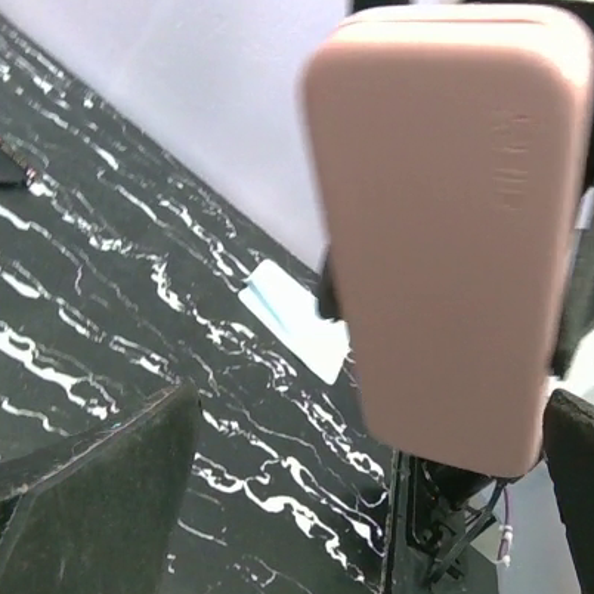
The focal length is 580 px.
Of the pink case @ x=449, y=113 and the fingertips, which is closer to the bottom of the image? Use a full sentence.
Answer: The fingertips are closer to the bottom edge than the pink case @ x=449, y=113.
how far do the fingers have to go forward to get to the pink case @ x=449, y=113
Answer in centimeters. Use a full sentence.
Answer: For the fingertips to be even with the pink case, the arm must advance 4.3 centimetres.
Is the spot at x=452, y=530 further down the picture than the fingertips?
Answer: Yes.
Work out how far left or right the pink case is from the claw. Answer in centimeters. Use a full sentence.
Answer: In the left-right direction, the pink case is displaced from the claw by 1.9 centimetres right.
